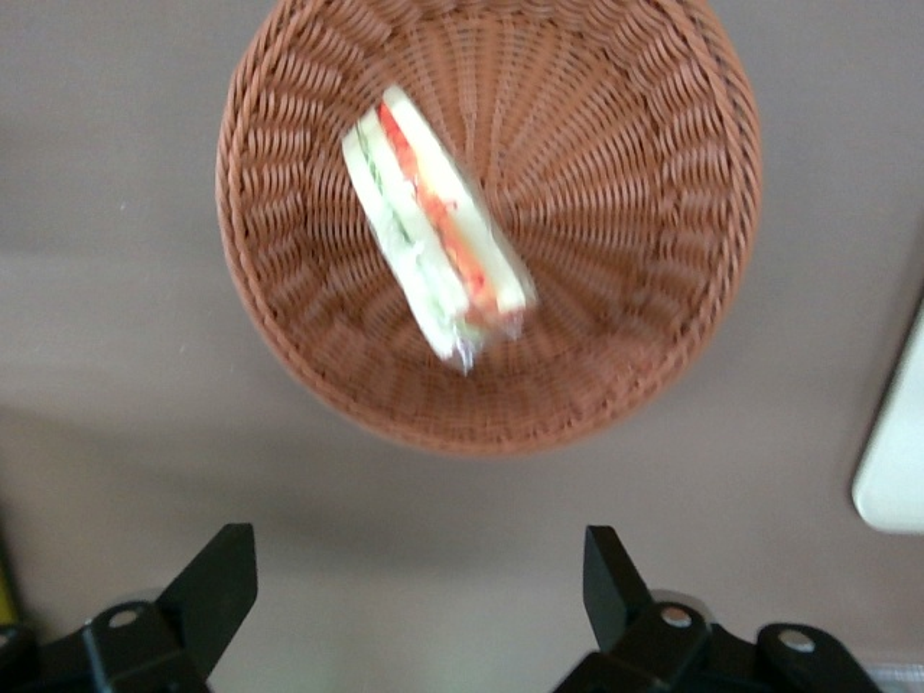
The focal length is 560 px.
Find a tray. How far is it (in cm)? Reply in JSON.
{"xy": [894, 455], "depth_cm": 41.5}
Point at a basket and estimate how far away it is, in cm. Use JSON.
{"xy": [648, 332], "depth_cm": 34.7}
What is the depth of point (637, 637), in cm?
9.8
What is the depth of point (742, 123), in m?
0.28
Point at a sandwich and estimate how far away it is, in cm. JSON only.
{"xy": [430, 225], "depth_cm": 26.4}
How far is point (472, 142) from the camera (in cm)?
32.4
